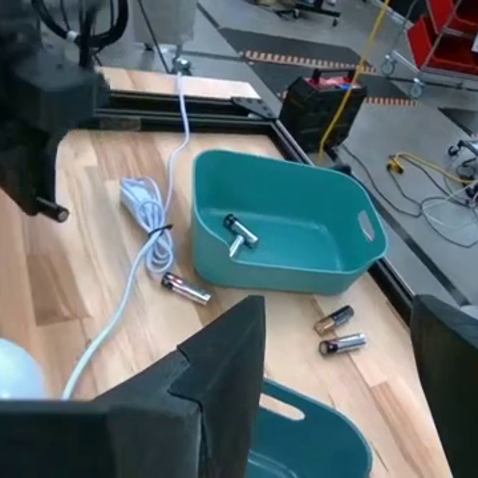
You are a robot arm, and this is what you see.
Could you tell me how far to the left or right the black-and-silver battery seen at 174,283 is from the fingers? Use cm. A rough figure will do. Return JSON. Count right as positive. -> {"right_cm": -13}
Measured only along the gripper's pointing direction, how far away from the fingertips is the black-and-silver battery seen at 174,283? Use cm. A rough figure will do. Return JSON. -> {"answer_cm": 28}
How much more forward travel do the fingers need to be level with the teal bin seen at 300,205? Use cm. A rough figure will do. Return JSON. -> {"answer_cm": 43}
